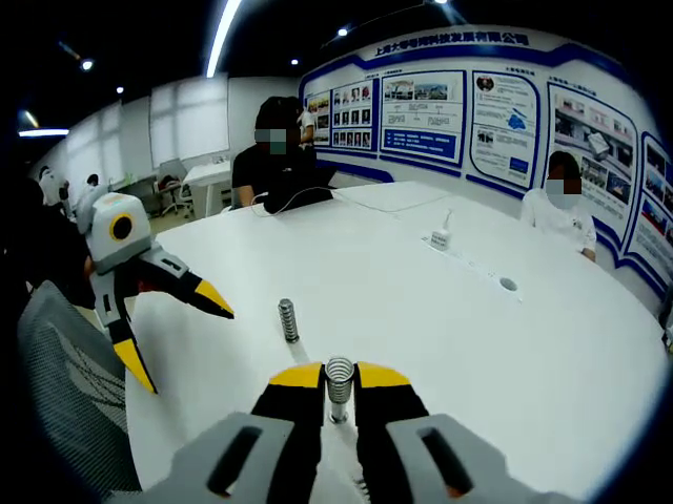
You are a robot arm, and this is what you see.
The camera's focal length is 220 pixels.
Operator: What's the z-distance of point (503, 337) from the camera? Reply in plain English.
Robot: The camera is separated from point (503, 337) by 22.5 centimetres.
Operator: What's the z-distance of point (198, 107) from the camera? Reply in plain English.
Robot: The camera is separated from point (198, 107) by 281.2 centimetres.
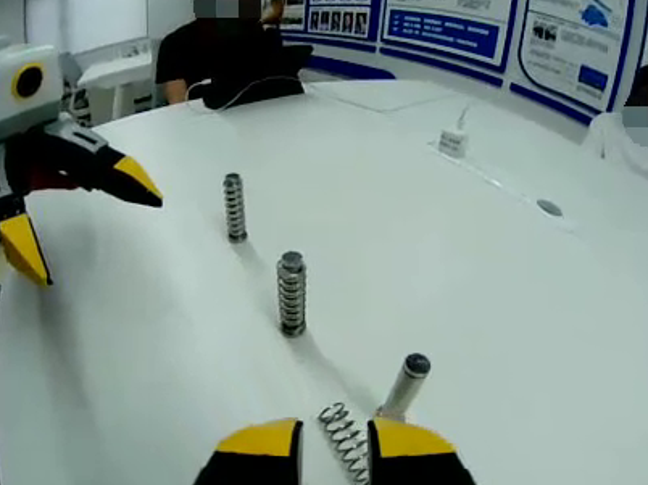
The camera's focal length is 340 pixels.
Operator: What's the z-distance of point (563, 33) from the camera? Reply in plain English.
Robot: The camera is separated from point (563, 33) by 132.3 centimetres.
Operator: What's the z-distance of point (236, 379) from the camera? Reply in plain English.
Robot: The camera is separated from point (236, 379) by 17.7 centimetres.
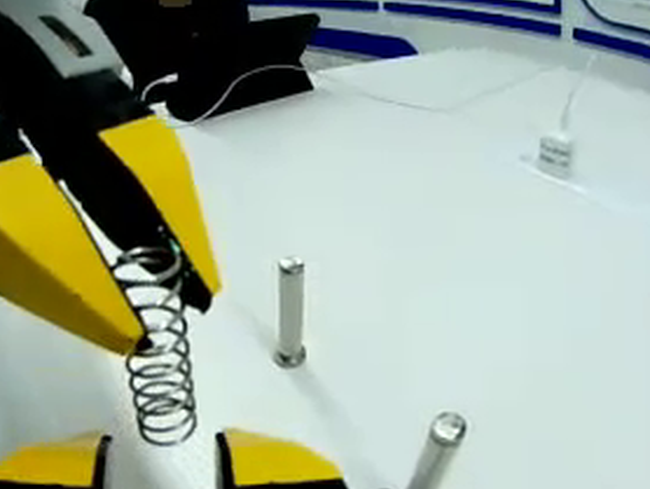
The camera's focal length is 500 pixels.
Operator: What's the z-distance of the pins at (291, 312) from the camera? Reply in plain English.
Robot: The camera is separated from the pins at (291, 312) by 22.6 centimetres.
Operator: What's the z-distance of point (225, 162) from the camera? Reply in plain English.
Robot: The camera is separated from point (225, 162) by 47.7 centimetres.
